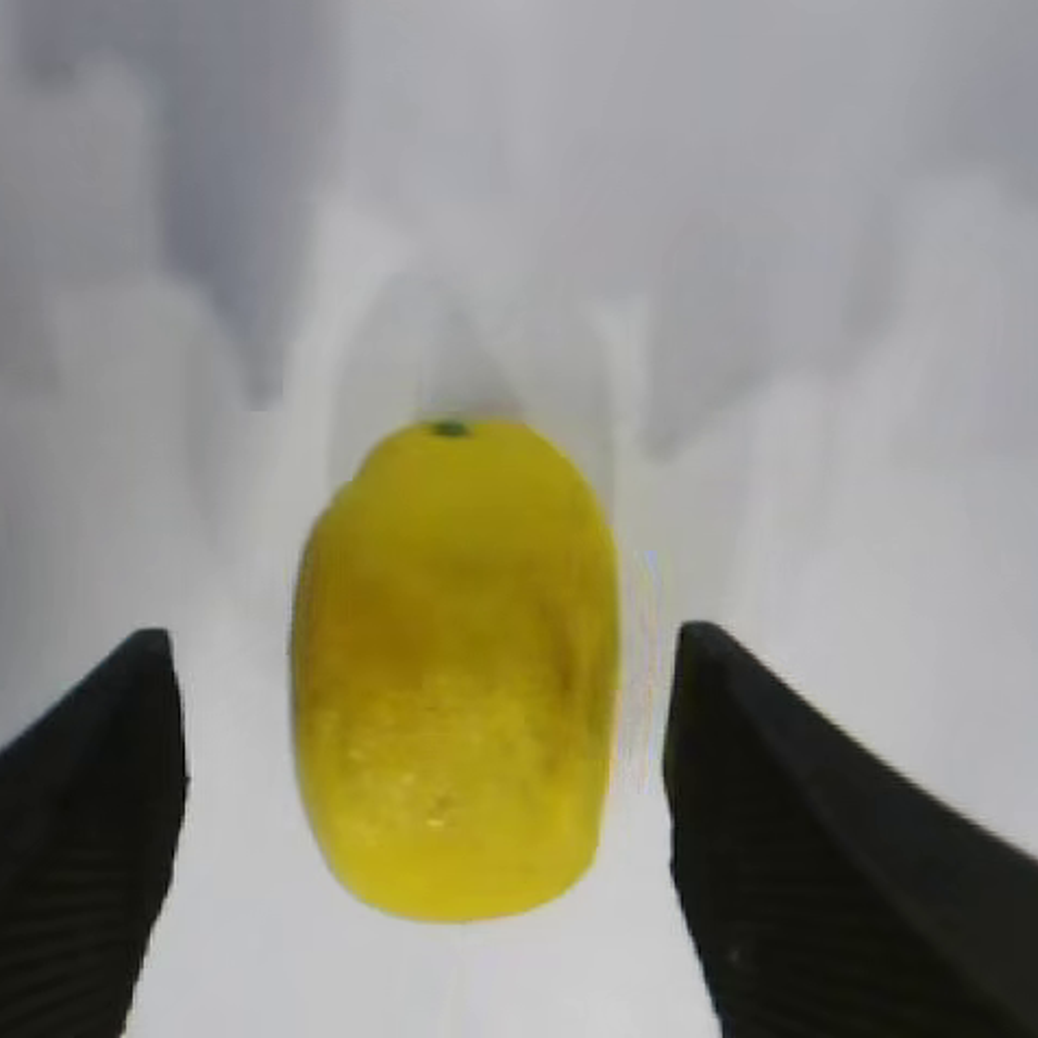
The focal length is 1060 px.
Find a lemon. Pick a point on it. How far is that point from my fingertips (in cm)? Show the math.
Where the fingertips would meet: pixel (416, 700), depth ~ 12.1 cm
Lemon: pixel (453, 619), depth ~ 13.6 cm
Forward = object depth - fingertip depth = 13.6 - 12.1 = 1.5 cm
Right of the fingertips ~ 0.5 cm
Down from the fingertips ~ -0.7 cm
Straight-line distance = sqrt(forward**2 + right**2 + down**2) = sqrt(1.5**2 + 0.5**2 + (-0.7)**2) = 1.7 cm
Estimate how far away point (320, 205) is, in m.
0.166
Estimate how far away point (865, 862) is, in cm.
7.4
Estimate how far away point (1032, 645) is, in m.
0.161
